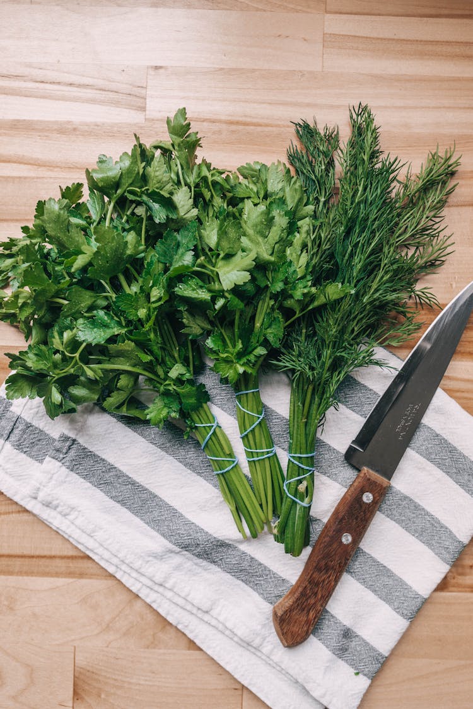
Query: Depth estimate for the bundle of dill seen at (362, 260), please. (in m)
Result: 0.458 meters
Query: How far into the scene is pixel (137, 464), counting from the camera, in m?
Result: 0.489 meters
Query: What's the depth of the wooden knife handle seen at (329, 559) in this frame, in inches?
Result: 18.5 inches
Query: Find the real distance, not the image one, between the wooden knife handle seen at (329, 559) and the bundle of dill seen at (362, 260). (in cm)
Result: 18.4 centimeters
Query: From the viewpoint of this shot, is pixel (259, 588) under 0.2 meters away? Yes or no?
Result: no
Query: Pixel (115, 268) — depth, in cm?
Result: 43.4 centimeters
